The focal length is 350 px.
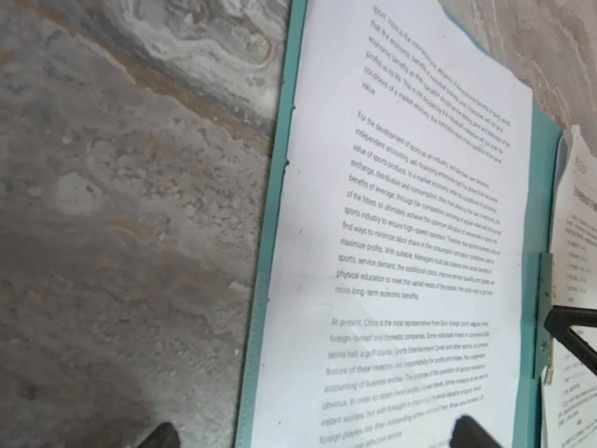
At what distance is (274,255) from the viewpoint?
126 millimetres

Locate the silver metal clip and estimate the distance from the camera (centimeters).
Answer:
(545, 317), 26.4 centimeters

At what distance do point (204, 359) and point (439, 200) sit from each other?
0.141m

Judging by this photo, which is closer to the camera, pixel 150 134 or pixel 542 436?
pixel 150 134

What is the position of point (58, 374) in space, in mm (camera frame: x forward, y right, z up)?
(89, -60, -36)

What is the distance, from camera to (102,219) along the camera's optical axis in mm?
96

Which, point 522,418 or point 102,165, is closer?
point 102,165

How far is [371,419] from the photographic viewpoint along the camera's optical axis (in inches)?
6.03

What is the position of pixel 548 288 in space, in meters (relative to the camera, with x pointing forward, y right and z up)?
(0.267, 0.201, -0.049)

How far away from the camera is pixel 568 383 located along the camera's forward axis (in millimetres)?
308

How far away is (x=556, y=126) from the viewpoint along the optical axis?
0.972 feet

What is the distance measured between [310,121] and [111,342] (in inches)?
3.77

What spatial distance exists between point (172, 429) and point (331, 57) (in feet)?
0.435

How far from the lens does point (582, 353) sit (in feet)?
0.779

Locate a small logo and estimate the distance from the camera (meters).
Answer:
(581, 166), 0.335 meters

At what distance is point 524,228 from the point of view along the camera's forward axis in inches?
9.91

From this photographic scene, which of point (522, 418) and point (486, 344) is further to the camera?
point (522, 418)

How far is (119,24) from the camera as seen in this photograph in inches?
3.94

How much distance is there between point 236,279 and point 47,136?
0.062 meters
